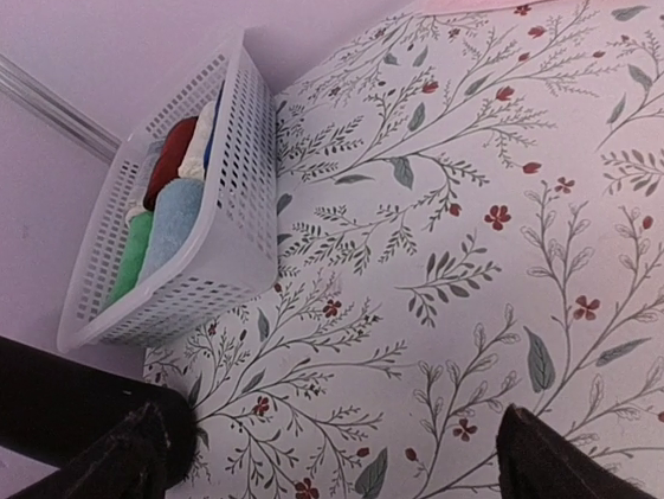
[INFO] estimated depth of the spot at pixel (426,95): 12 inches
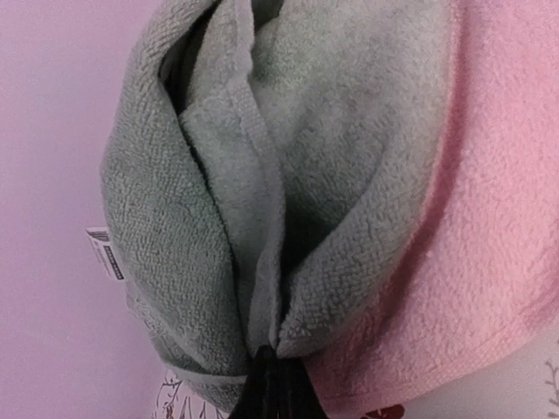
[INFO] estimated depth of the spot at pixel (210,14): 4 inches
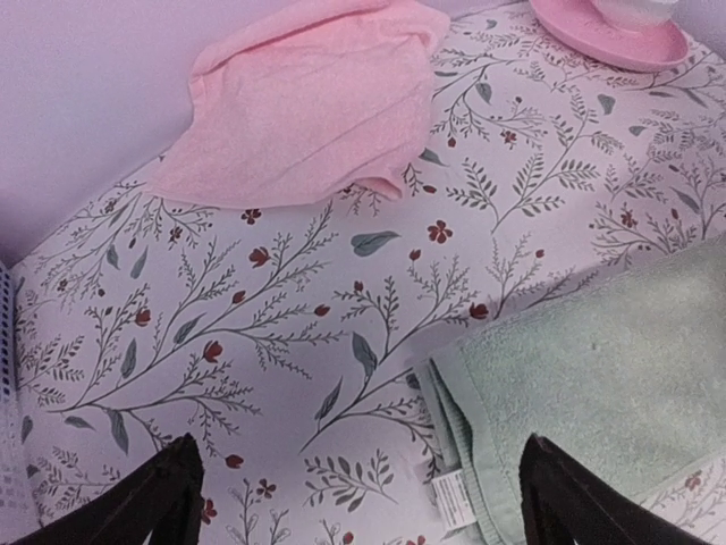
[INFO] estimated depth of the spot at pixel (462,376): 8 inches
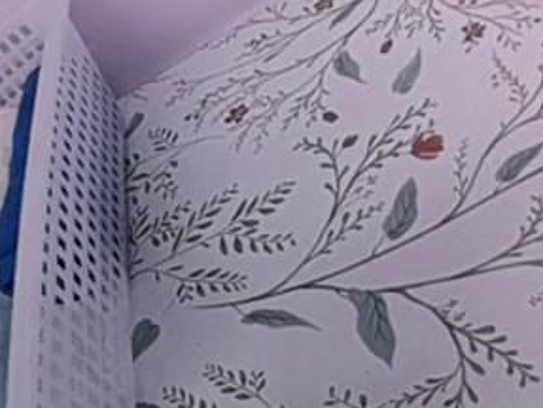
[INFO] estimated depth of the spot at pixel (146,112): 17 inches
